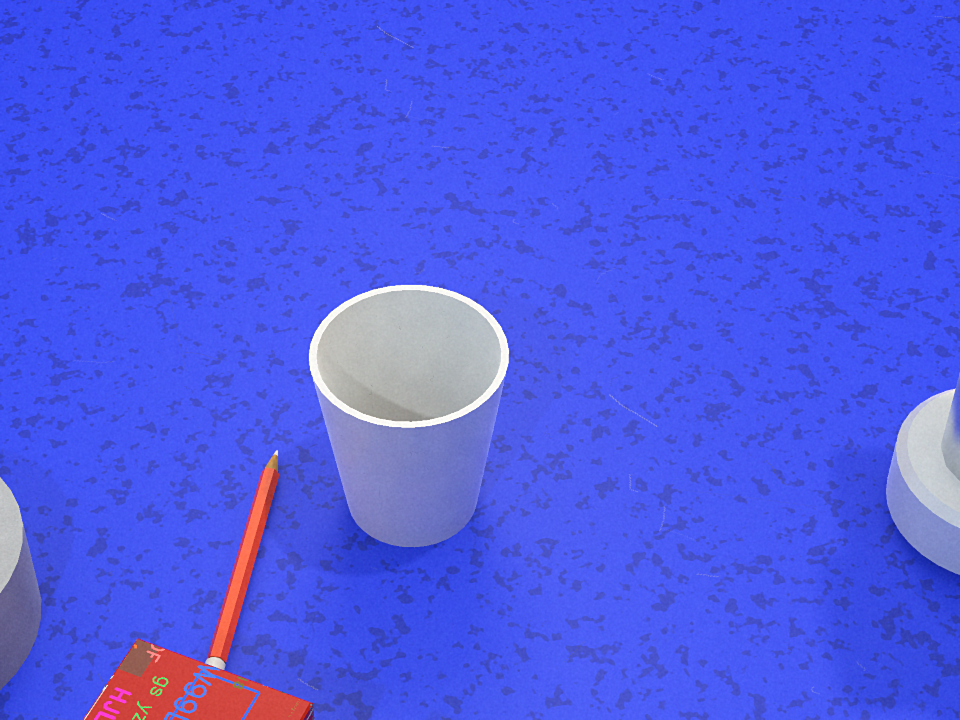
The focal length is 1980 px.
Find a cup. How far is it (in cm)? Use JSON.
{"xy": [410, 380], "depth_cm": 83.9}
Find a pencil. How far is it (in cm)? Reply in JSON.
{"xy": [243, 565], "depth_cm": 81.1}
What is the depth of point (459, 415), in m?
0.762
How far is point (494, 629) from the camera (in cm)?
79.9
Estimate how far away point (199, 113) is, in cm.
102.8
